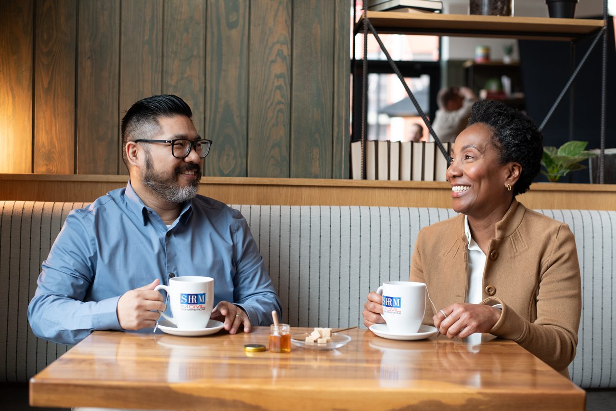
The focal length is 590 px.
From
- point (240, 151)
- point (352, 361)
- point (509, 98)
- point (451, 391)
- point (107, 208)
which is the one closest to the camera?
point (451, 391)

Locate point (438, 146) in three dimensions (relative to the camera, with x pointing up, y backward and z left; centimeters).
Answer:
(22, -223, -50)

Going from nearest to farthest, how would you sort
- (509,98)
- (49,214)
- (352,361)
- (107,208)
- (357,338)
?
(352,361) < (357,338) < (107,208) < (49,214) < (509,98)

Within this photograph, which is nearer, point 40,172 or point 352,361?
point 352,361

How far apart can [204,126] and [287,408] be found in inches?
60.1

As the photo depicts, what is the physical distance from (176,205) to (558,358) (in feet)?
3.51

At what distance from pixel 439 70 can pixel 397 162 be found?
4.44 m

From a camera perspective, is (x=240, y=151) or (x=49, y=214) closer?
(x=49, y=214)

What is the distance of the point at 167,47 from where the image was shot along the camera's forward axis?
2.19 metres

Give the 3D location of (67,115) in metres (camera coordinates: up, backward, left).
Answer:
(0.33, -2.17, 0.89)

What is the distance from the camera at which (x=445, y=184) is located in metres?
2.18

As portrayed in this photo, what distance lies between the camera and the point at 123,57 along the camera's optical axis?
218 centimetres

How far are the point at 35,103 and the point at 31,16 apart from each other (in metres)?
0.32

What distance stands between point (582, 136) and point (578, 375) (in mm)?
3669

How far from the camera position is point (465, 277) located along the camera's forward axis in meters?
1.54

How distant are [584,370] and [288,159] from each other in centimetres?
127

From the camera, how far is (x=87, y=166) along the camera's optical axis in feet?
7.19

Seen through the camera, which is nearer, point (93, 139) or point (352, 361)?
point (352, 361)

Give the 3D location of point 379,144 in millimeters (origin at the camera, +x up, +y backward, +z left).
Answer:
(233, -2229, -272)

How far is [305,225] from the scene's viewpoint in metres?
1.98

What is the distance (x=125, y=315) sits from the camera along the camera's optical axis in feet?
3.97

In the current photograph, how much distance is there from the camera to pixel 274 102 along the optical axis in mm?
2238

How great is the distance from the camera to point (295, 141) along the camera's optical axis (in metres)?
2.25
